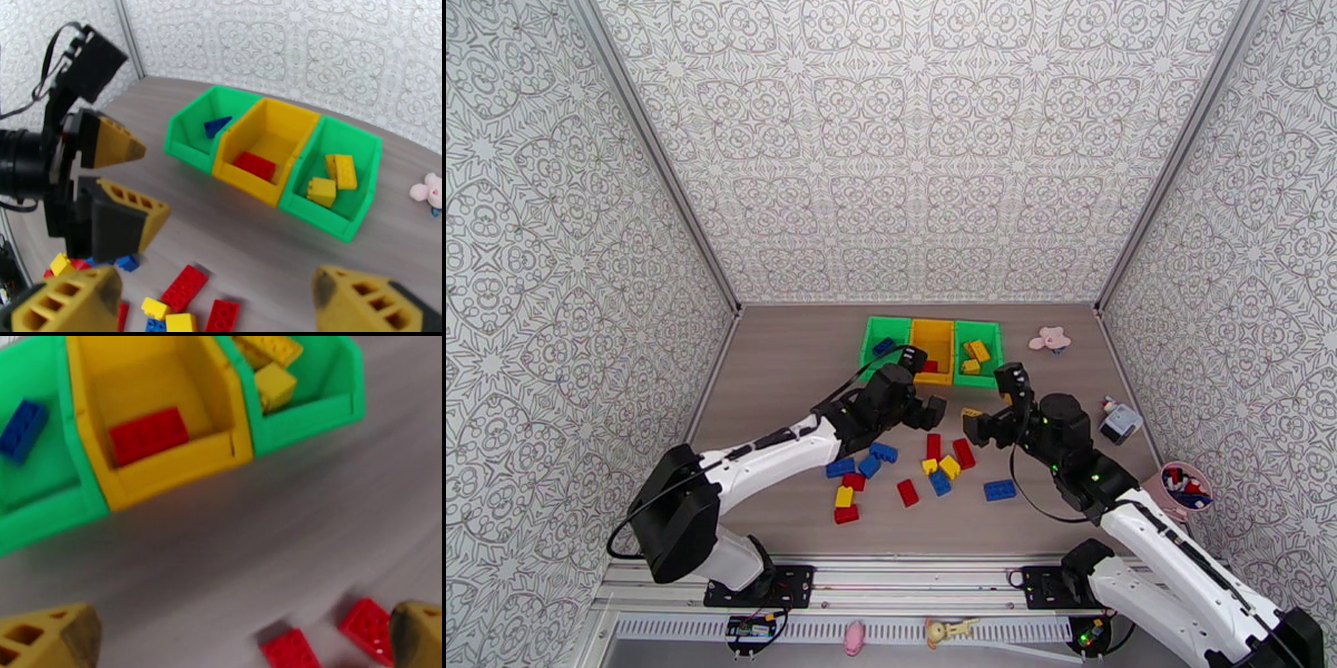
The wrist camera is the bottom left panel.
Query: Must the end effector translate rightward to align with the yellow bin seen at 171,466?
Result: Nope.
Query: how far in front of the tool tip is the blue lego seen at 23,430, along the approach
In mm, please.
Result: 194
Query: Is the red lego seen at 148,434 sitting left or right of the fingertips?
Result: left
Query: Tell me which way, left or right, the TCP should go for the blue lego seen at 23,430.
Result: left
